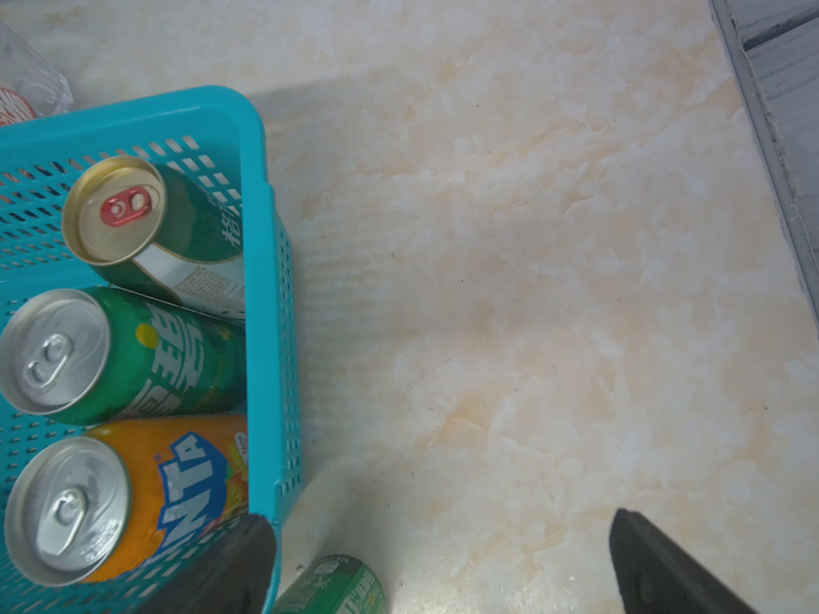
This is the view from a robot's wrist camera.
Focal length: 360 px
- Which way should the end effector shift to line up with the orange can @ (131, 489), left or right?
- Left
- What's the lateral misalignment of the green can @ (102, 354) relative to the jaws?
- 15.5 cm to the left
- What's the along-axis gap between the gripper tips and the green can @ (102, 354)?
- Roughly 7.2 cm
- Tell me whether the jaws would still fall short of the orange can @ (131, 489) once pushed 8 cm along their axis.
- No
